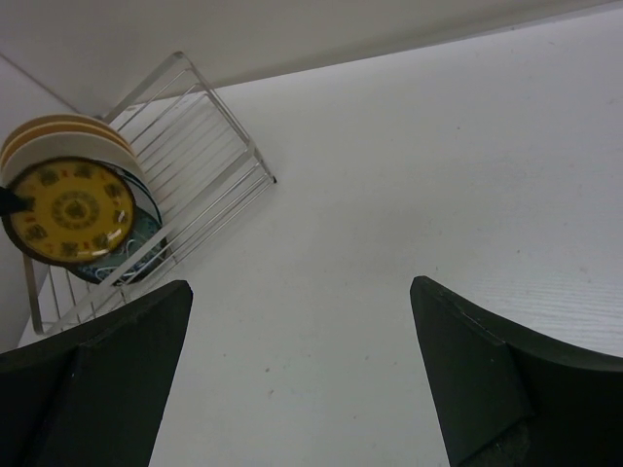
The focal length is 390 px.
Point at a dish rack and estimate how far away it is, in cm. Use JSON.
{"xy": [206, 170], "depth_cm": 65.6}
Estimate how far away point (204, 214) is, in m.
0.620
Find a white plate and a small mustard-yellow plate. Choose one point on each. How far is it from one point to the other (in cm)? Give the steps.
White plate: pixel (56, 145), depth: about 53.7 cm
Small mustard-yellow plate: pixel (79, 218), depth: about 49.2 cm
Difference in the image plane: about 12.1 cm
Depth difference = 53.7 - 49.2 = 4.5 cm
Distance = sqrt(difference in the image plane^2 + depth difference^2) = sqrt(12.1^2 + 4.5^2) = 12.9 cm
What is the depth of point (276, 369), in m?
0.474
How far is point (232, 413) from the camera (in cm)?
47.5
